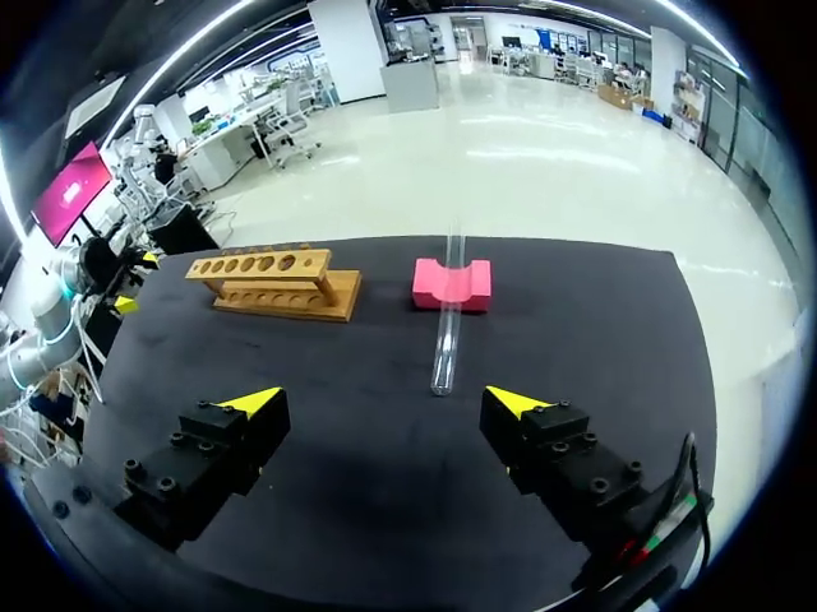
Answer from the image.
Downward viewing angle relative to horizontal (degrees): 56
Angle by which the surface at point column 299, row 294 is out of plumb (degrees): 84
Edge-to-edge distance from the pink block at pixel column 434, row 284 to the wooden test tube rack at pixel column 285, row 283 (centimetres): 7.2
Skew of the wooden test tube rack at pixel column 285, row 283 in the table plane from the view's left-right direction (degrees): 7
